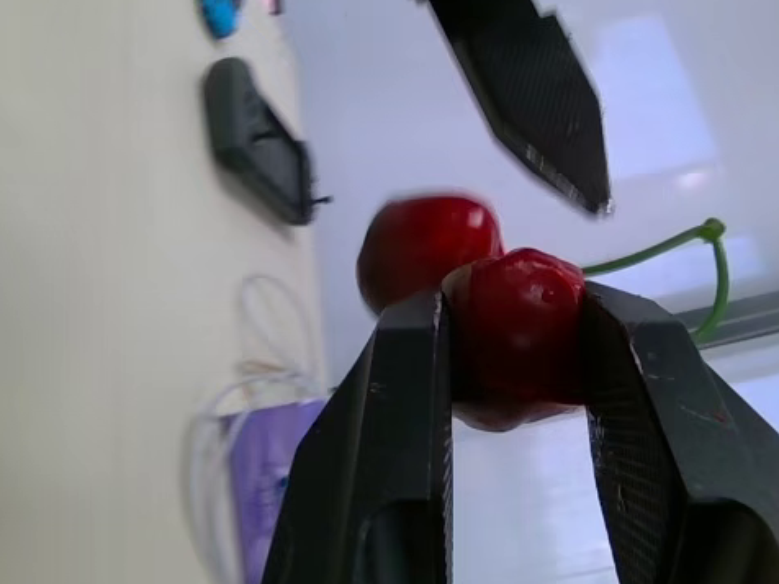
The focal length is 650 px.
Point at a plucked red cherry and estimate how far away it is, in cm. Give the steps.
Pixel: (424, 236)
Edges: (357, 269), (491, 211)
Span in pixels = √((491 − 357)² + (269 − 211)²) = 146 px
True span ≈ 2.7 cm
Distance from the camera = focal length × true span / span in pixels = 650 × 2.7 / 146 = 12.0 cm
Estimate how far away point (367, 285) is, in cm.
12.0
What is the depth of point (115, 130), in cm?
36.0
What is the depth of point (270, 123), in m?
0.560
